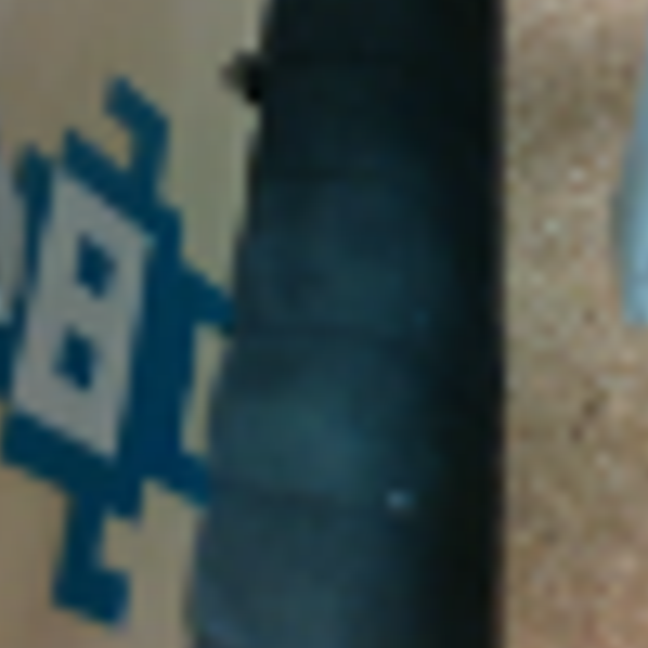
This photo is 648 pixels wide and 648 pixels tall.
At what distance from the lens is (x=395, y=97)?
0.163 meters

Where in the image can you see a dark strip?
(369, 343)

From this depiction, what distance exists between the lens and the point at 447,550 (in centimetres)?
14.5

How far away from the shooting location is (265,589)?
0.143 metres

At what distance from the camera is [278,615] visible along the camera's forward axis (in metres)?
0.141

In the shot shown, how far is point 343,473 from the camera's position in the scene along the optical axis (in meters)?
0.146

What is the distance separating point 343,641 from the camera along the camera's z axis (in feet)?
0.454

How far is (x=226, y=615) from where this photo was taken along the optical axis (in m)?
0.144
